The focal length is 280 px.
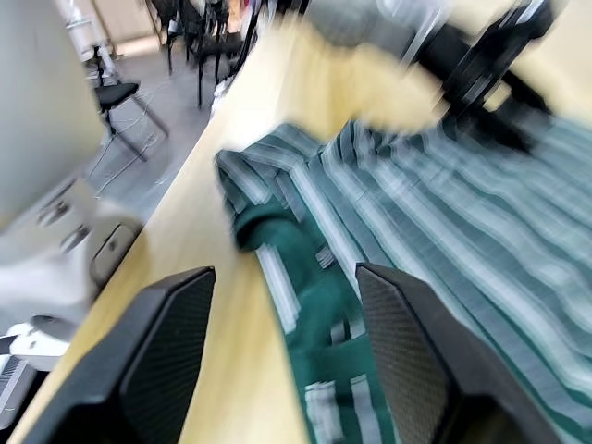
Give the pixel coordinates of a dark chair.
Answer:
[118, 92]

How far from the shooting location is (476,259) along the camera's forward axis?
0.634ft

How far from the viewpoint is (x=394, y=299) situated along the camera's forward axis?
7.1 centimetres

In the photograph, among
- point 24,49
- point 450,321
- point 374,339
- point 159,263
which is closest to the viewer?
point 450,321

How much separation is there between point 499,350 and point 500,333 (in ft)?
0.03

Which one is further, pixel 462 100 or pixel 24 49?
pixel 462 100

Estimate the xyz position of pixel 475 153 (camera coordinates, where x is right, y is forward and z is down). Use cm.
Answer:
(16.9, 26.4, -8.0)

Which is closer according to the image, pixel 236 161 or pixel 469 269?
pixel 469 269

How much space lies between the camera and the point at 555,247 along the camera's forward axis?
0.19m

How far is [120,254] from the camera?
0.772 feet

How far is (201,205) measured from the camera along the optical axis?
257 millimetres

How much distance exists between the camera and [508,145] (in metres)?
0.26

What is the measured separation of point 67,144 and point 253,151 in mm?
153

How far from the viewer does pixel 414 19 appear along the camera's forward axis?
9.45 inches

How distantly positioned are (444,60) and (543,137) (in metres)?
0.12

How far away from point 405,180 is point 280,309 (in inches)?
6.41

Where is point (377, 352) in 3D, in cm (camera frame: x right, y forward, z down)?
(2.5, 8.4, 3.4)

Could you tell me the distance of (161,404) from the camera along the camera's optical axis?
0.208ft
